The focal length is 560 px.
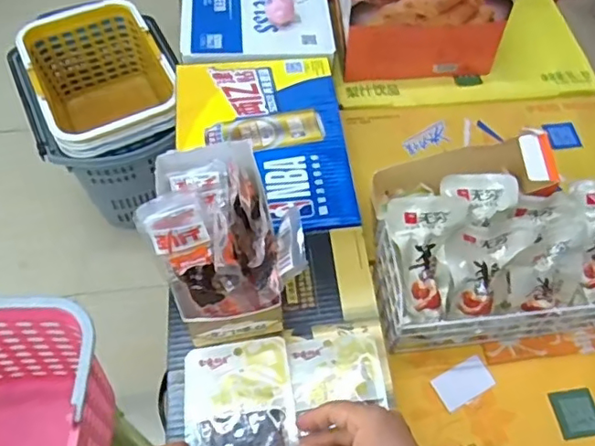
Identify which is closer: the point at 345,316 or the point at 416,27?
the point at 345,316

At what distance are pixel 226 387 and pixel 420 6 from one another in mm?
512

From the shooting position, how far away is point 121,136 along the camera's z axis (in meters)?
1.283

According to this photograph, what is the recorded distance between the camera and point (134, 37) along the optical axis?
1565mm

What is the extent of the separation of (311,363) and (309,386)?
2.1 cm

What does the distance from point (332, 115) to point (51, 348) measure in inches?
20.80

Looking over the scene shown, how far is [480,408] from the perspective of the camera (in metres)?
0.553

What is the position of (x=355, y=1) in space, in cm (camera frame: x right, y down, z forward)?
(7.4, -27.8, 69.8)

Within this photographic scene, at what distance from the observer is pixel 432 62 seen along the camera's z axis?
2.569 ft

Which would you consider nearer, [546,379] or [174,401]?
[174,401]

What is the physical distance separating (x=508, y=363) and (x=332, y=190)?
10.37 inches

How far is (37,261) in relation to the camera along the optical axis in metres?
1.643

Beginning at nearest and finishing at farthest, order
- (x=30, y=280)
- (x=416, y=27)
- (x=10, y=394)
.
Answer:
1. (x=416, y=27)
2. (x=10, y=394)
3. (x=30, y=280)

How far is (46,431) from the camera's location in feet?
3.010

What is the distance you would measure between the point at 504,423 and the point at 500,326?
93 millimetres

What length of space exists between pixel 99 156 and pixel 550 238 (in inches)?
41.79

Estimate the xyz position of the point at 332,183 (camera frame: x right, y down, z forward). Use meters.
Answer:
(0.041, -0.046, 0.642)

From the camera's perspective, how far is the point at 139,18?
56.40 inches

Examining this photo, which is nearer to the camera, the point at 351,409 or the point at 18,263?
the point at 351,409

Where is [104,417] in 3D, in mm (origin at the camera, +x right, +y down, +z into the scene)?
(-277, 281, 843)

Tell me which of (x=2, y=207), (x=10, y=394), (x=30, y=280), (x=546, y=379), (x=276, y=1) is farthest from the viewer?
(x=2, y=207)

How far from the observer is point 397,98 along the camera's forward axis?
0.790 metres

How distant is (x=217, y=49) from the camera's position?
75.6 centimetres
